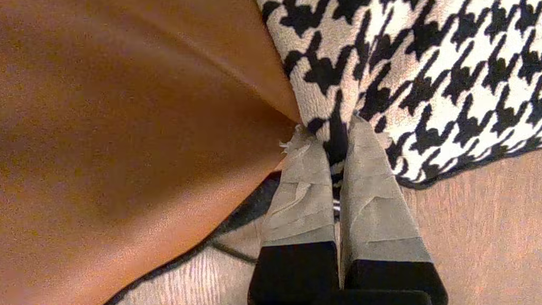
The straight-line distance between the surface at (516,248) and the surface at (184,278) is 80.4cm.
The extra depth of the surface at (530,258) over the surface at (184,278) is 32.1cm.
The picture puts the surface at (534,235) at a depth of 84.8cm.
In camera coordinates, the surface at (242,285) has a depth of 57.6cm.
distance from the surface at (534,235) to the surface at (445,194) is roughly 37.5cm
